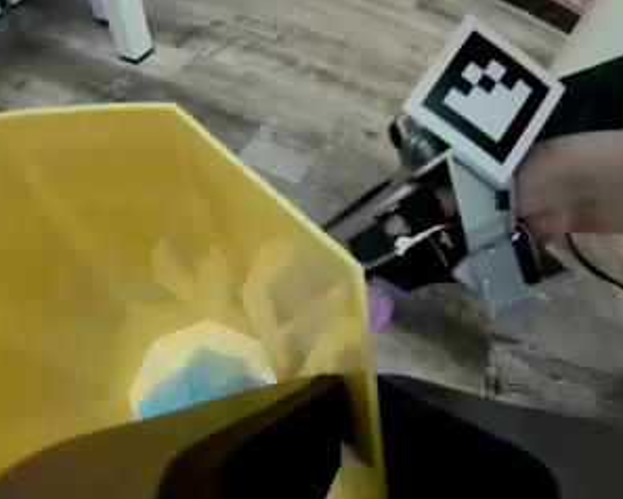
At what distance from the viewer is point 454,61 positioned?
131 millimetres

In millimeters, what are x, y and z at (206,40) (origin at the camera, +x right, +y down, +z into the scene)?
(-230, -434, 578)

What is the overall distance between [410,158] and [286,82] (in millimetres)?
451

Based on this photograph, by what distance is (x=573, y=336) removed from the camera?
0.385 m

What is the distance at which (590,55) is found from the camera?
0.488 m

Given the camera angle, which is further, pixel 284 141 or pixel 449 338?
pixel 284 141

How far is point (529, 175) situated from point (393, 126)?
96 mm

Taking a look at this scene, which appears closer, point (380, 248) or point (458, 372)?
point (380, 248)

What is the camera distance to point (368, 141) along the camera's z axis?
1.625 ft

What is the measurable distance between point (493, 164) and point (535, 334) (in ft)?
1.224

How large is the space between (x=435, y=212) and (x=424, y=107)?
0.060 metres

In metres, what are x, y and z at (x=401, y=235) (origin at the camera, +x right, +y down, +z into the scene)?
(0.052, -0.008, 0.177)

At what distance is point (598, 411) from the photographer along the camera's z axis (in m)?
0.341

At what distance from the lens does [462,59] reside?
0.428 feet

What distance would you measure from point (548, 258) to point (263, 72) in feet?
1.840

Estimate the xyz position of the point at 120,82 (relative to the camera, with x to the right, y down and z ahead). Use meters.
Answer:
(-0.366, -0.306, 0.510)

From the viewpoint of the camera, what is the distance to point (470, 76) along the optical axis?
13.1cm

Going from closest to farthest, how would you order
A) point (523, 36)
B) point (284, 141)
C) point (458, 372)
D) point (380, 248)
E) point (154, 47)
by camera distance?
point (380, 248)
point (458, 372)
point (284, 141)
point (154, 47)
point (523, 36)

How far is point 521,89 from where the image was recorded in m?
0.127

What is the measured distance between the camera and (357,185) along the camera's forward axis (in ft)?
1.499

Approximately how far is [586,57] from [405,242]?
0.788 metres

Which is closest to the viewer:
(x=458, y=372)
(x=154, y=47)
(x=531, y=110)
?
(x=531, y=110)

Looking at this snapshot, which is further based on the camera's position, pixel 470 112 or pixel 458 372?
pixel 458 372
